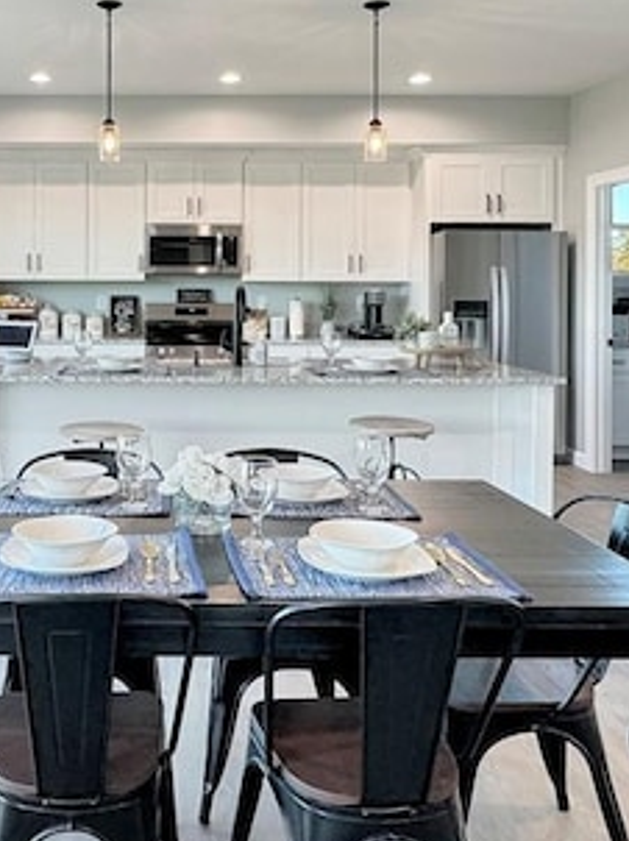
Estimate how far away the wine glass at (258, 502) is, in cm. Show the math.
Edges: (255, 457), (255, 544)
True size ≈ 18.6 cm
Size in pixels = 544 - 457 = 87 px
Focal length ≈ 870 px
Distance from the camera = focal length · true size / size in pixels = 870 · 18.6 / 87 = 186.0 cm
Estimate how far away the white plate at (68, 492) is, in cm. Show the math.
Edges: (20, 494), (118, 487)
True size ≈ 24.9 cm
Size in pixels = √((118 - 20)² + (494 - 487)²) = 98 px
Distance from the camera = focal length · true size / size in pixels = 870 · 24.9 / 98 = 221.1 cm
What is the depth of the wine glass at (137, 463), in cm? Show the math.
Edges: (132, 433), (143, 503)
True size ≈ 18.2 cm
Size in pixels = √((143 - 132)² + (503 - 433)²) = 71 px
Distance from the camera = focal length · true size / size in pixels = 870 · 18.2 / 71 = 223.0 cm
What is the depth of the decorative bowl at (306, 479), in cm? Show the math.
Edges: (276, 487), (344, 487)
True size ≈ 17.1 cm
Size in pixels = 344 - 276 = 68 px
Distance from the camera = focal length · true size / size in pixels = 870 · 17.1 / 68 = 218.8 cm
